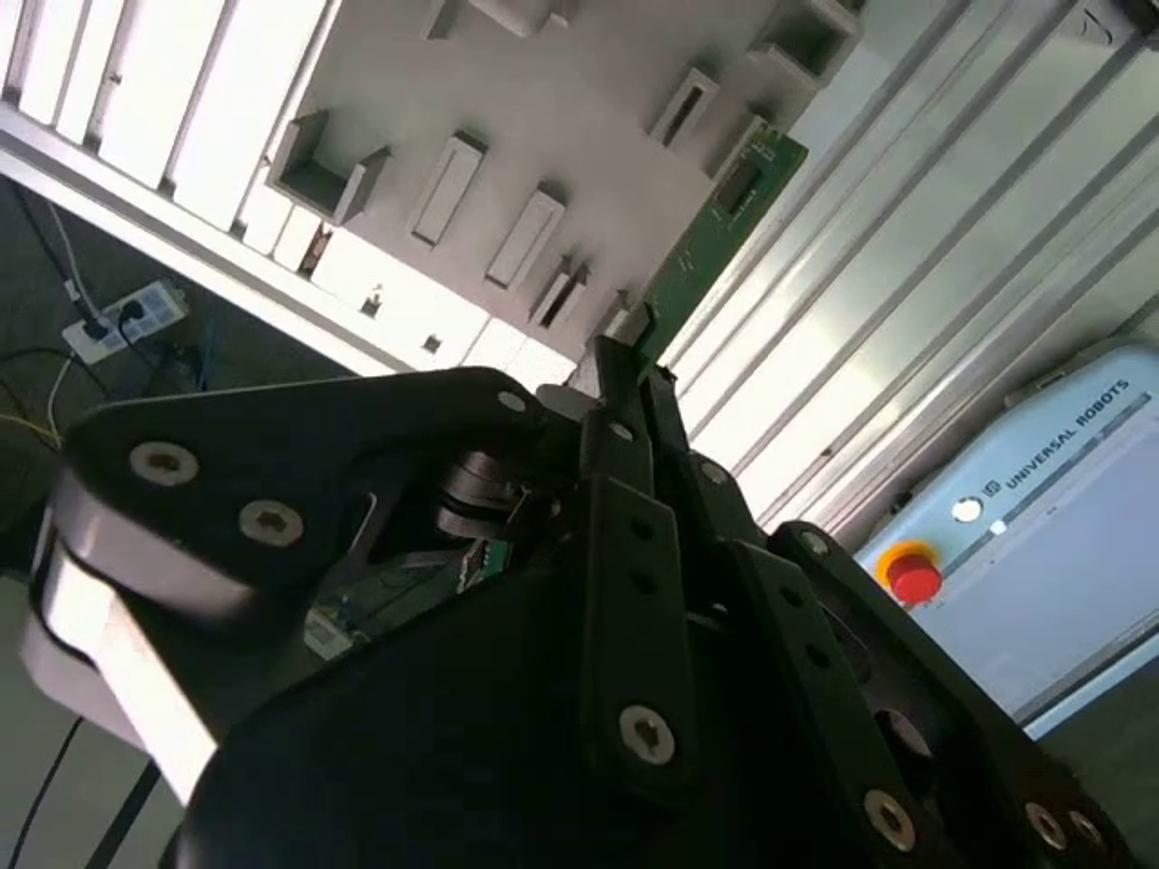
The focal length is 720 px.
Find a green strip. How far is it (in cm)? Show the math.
Position in the image: (770, 158)
Edge pixels: (638, 342), (786, 137)
Apparent size = √((786 − 638)² + (342 − 137)²) = 253 px
Actual size ≈ 5.3 cm
Distance = focal length × actual size ÷ apparent size = 720 × 5.3 ÷ 253 = 15.1 cm
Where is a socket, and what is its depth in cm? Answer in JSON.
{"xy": [163, 303], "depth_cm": 124.7}
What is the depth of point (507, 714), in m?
0.067
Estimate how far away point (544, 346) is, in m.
0.412
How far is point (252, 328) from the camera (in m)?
1.280
